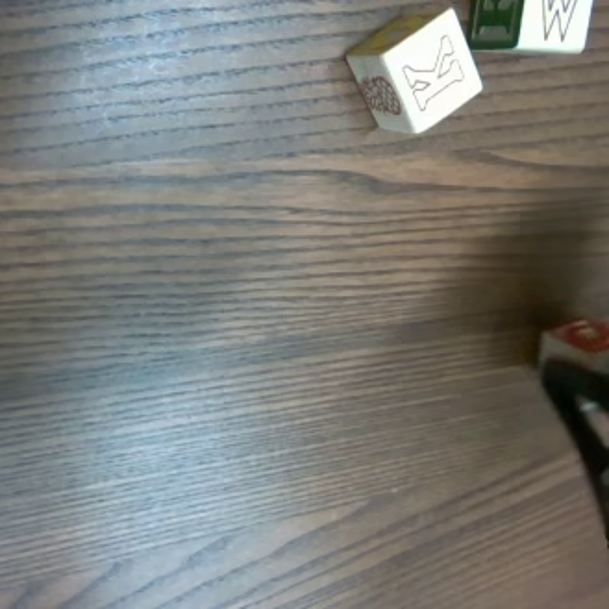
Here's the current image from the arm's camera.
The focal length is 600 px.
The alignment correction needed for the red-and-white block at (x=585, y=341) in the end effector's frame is 5.5 in to the right and 3.0 in down.
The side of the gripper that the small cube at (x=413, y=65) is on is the right.
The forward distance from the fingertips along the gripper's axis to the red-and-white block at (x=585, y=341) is 6.6 in.
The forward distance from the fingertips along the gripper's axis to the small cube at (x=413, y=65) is 5.3 in.
